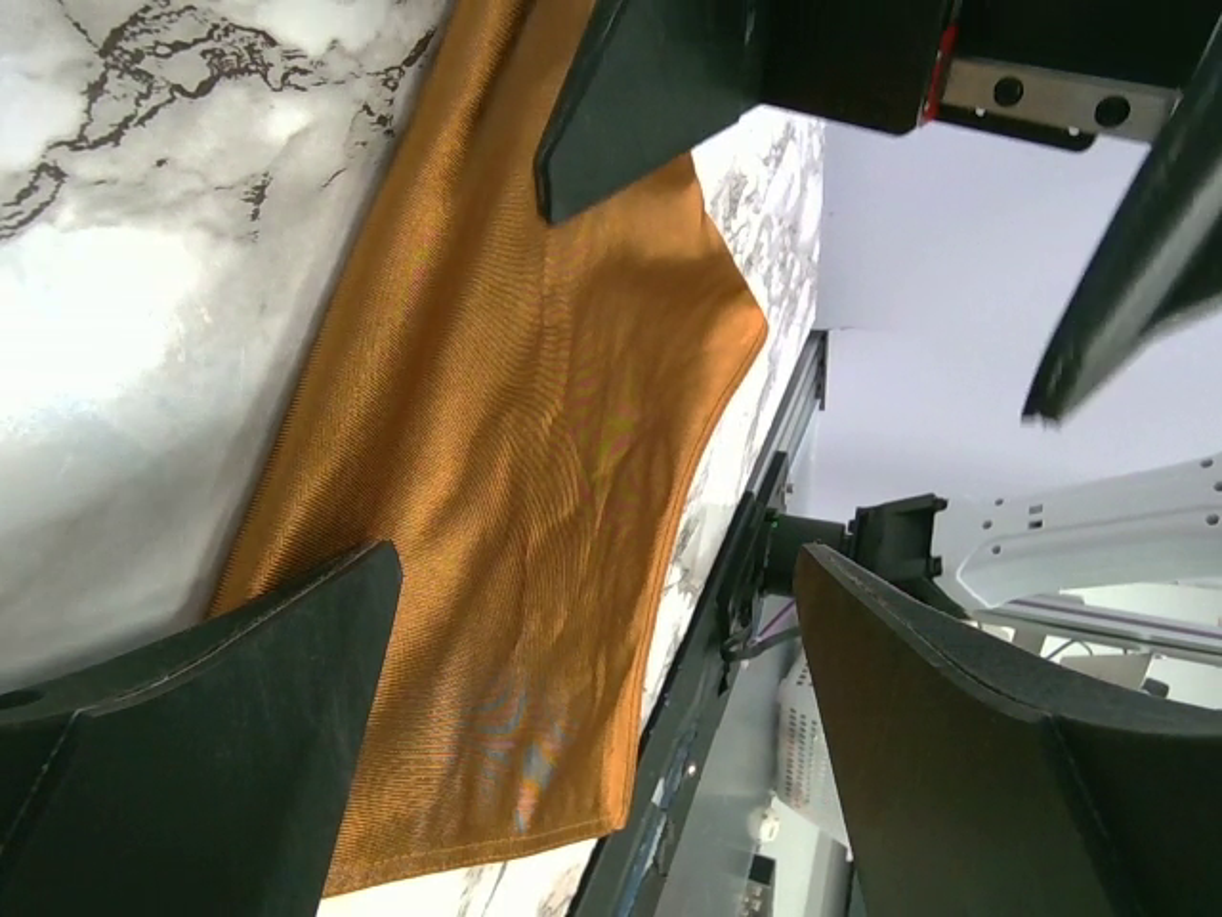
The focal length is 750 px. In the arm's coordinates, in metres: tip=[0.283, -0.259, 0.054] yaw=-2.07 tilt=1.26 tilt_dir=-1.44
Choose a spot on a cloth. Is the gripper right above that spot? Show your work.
Cloth: at (520, 381)
Where the gripper would land: (427, 536)
Offset right in the image ≈ 0.046 m
Offset up in the image ≈ 0.026 m
Image right, in the arm's axes = (cos(yaw), sin(yaw)) = (cos(-2.07), sin(-2.07)) = (-0.479, -0.878)
Image up, in the arm's axes = (-sin(yaw), cos(yaw)) = (0.878, -0.479)
Move = offset right × image right + offset up × image up = 0.046 × (-0.479, -0.878) + 0.026 × (0.878, -0.479) = (0.001, -0.053) m
Goal = tip + move = (0.283, -0.259) + (0.001, -0.053) = (0.284, -0.312) m
Length of the move = √(0.001² + (-0.053)²) = 0.053 m
Lined up (within 0.02 m)? 0.053 ≥ 0.02, so no
